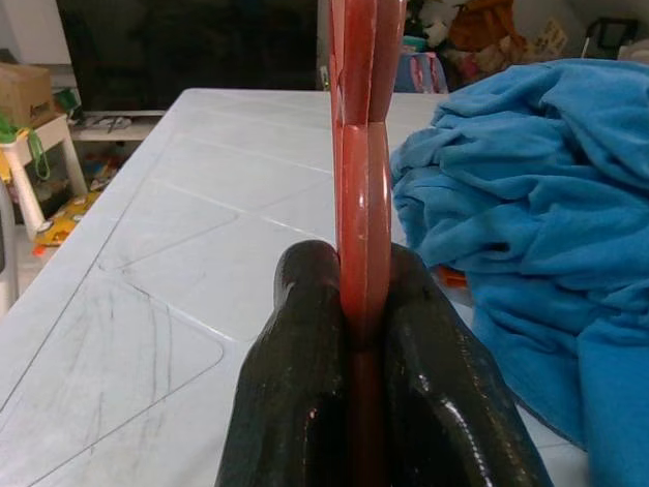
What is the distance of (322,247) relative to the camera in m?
0.085

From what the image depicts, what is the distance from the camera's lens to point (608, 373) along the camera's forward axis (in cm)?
15.9

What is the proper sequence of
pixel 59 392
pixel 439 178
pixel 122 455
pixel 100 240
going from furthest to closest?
pixel 100 240
pixel 439 178
pixel 59 392
pixel 122 455

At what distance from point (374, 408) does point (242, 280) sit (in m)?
0.191

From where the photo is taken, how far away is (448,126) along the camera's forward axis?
0.788 ft

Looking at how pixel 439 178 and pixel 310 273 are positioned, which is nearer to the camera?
pixel 310 273

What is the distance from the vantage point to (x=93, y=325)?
0.214 meters

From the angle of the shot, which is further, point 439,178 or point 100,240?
point 100,240

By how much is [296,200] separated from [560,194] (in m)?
0.211

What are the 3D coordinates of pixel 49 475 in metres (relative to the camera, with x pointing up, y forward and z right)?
(-0.081, 0.147, -0.096)

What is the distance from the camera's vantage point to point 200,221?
12.49 inches

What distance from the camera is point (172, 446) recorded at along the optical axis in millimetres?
156

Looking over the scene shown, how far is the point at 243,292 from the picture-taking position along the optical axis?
240 millimetres

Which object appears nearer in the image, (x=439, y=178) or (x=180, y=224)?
(x=439, y=178)

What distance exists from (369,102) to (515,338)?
148mm

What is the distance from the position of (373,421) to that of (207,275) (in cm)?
20.3

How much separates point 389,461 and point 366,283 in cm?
2.9

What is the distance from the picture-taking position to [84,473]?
147 millimetres

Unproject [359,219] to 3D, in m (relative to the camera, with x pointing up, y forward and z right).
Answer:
(0.004, 0.068, 0.006)

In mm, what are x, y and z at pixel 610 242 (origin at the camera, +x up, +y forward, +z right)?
(0, 178, 123)

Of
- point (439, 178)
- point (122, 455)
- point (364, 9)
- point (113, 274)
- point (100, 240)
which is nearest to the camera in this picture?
point (364, 9)

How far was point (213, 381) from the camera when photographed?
0.184m

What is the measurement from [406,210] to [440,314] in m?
0.185
